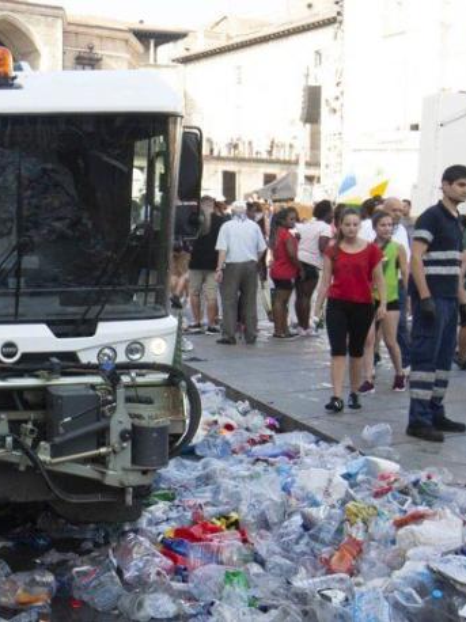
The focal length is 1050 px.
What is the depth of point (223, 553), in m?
5.723
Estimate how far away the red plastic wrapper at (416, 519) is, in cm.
575.8
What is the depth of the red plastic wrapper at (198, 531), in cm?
605.5
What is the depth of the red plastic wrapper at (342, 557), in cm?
547.3
